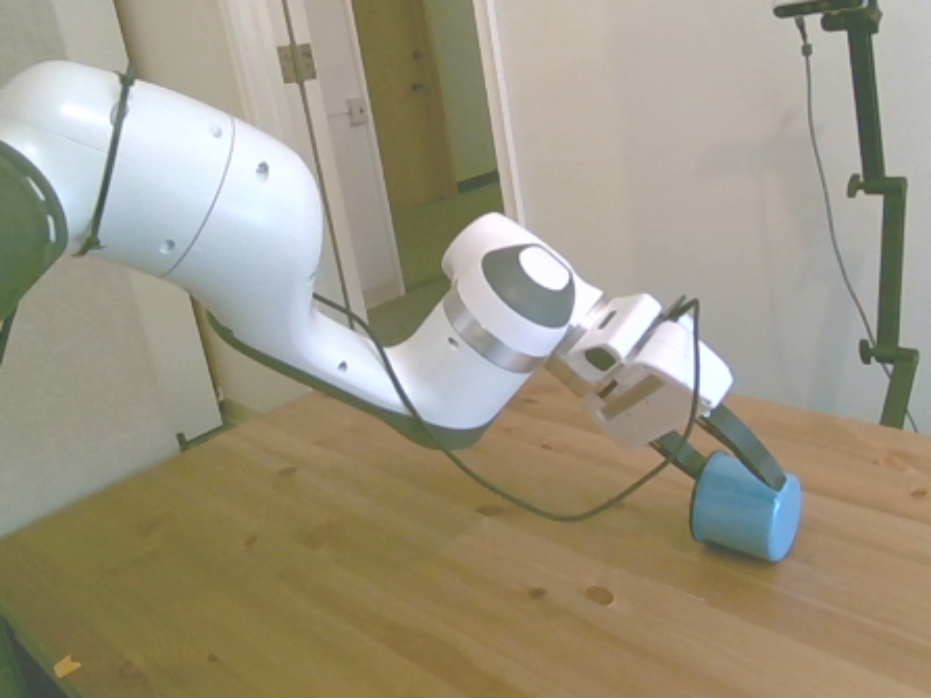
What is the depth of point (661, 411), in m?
0.714
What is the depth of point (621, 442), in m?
0.809
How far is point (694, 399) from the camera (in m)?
0.664
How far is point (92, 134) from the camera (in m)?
0.438
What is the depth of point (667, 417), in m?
0.715
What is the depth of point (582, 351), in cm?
69.6
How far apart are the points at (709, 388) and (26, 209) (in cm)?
47.2
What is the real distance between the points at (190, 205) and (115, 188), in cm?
3.8
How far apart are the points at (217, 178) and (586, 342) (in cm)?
33.5
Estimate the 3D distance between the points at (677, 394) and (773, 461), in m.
0.107
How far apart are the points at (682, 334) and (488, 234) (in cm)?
18.4
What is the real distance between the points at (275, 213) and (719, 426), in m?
0.398
